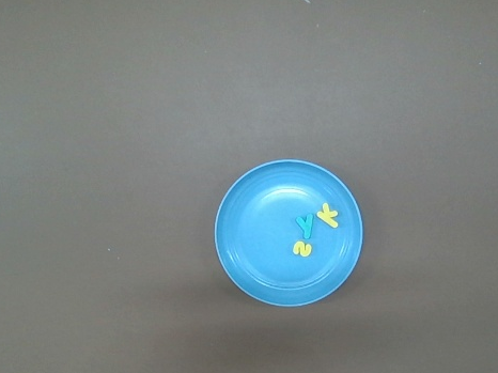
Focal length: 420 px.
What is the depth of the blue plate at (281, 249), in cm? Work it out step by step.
True size ≈ 19.8 cm
Edges: (288, 159), (288, 306)
Size in pixels = 306 - 159 = 147 px
Depth = focal length × true size / size in pixels = 420 × 19.8 / 147 = 56.6 cm
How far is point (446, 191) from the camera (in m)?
0.562
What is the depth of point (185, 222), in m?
0.584
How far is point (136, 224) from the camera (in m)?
0.587
